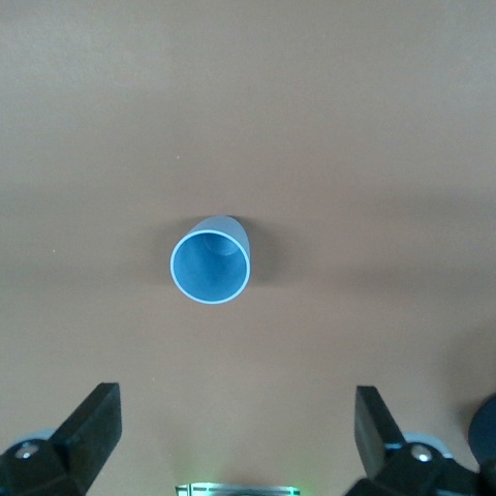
Prompt: tool tip to the cup at (211,255), distance please
I need it in metres. Roughly is fine. Tell me briefly.
Response: Approximately 0.33 meters.

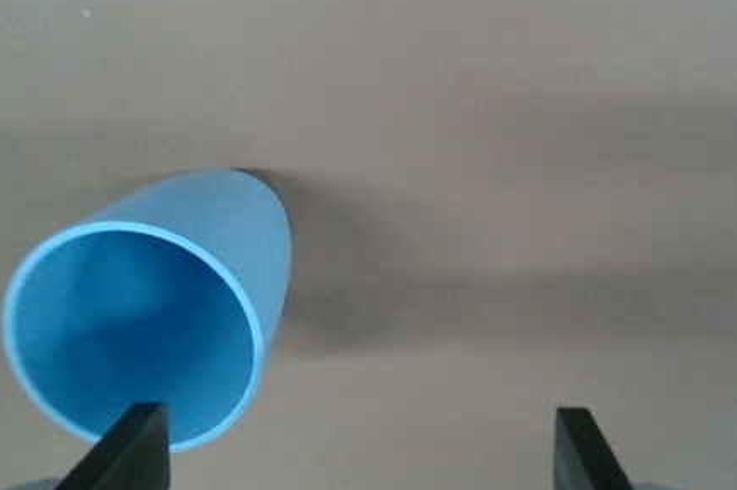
Prompt: tool tip to the cup, distance please
I need it in metres. Roughly is fine. Tell me briefly.
Response: Approximately 0.14 meters.

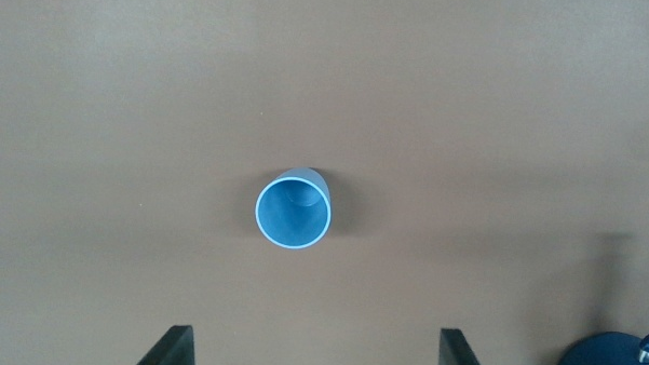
Prompt: tool tip to the cup at (294,205), distance please
I need it in metres. Roughly is fine. Tell me briefly.
Response: Approximately 0.38 meters.

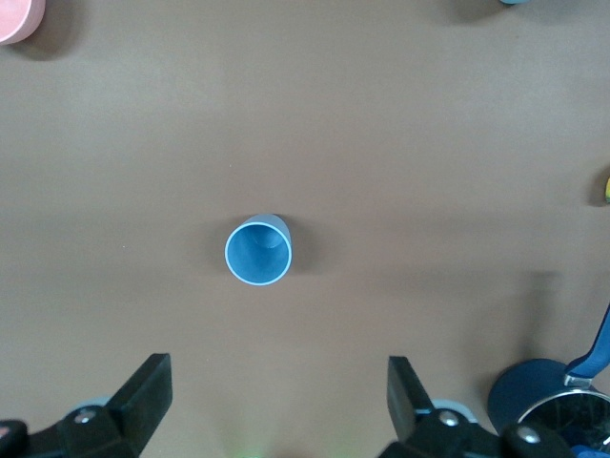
Prompt: tool tip to the cup at (259,247), distance please
I need it in metres. Roughly is fine. Tell me briefly.
Response: Approximately 0.38 meters.

